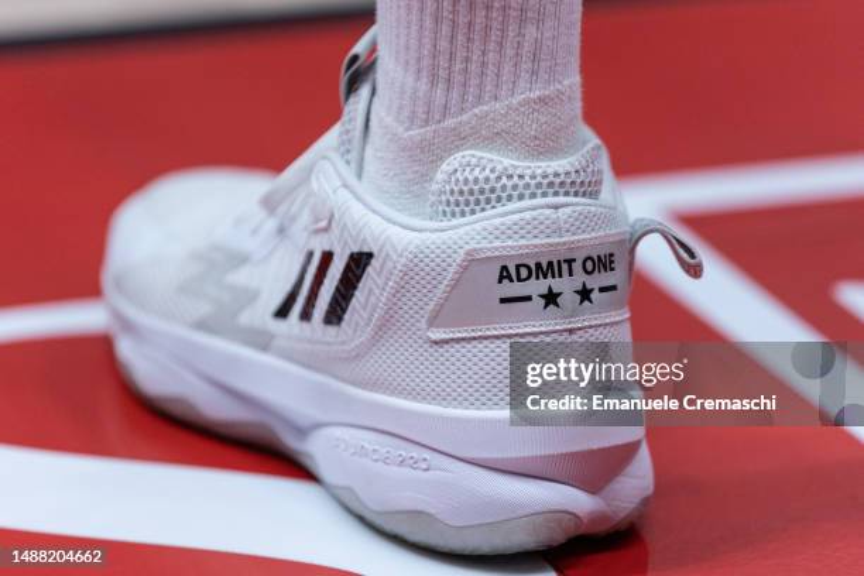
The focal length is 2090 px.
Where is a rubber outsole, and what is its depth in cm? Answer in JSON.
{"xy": [394, 466], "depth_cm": 91.2}
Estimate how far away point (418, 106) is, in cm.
90.0
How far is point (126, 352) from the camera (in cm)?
107.6
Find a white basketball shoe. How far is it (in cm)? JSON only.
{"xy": [391, 328], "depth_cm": 90.5}
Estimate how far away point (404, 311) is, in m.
0.90
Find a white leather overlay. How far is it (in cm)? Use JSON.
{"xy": [535, 288], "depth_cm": 87.4}
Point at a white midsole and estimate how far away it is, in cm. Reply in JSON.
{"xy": [373, 429], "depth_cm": 92.7}
